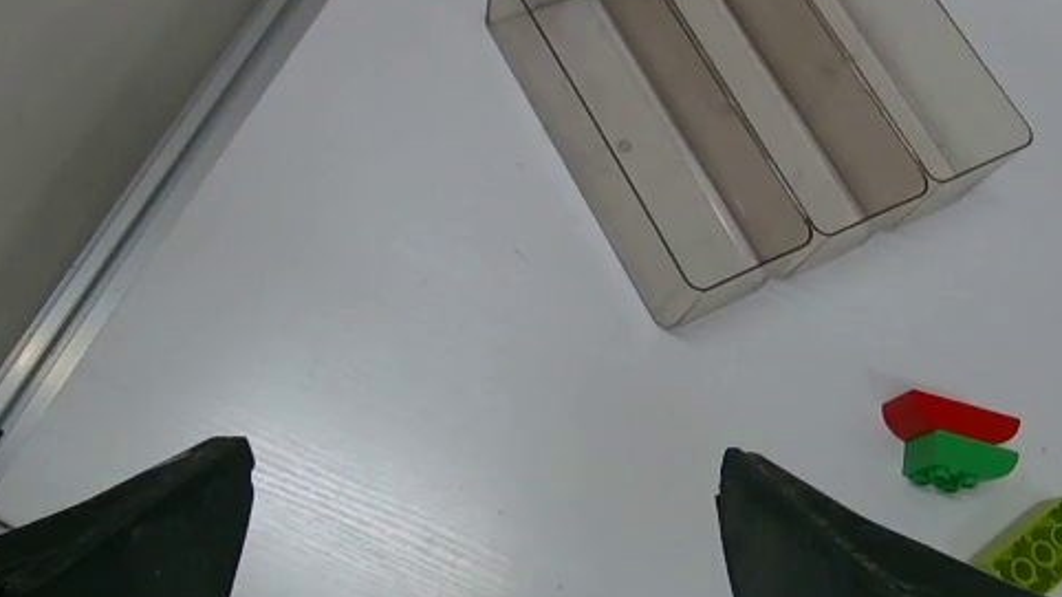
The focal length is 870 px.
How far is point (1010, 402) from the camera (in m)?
0.499
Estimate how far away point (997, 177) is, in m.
0.546
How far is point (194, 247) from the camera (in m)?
0.464
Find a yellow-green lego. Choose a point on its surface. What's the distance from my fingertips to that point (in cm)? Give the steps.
Where the fingertips would meet: at (480, 464), depth ≈ 14.9 cm
Yellow-green lego: at (1052, 540), depth ≈ 45.3 cm
Forward = object depth - fingertip depth = 45.3 - 14.9 = 30.4 cm
Right of the fingertips ≈ 29.0 cm
Down from the fingertips ≈ 7.5 cm
Total distance = √(forward² + right² + down²) = √(30.4² + 29.0² + 7.5²) = 42.7 cm
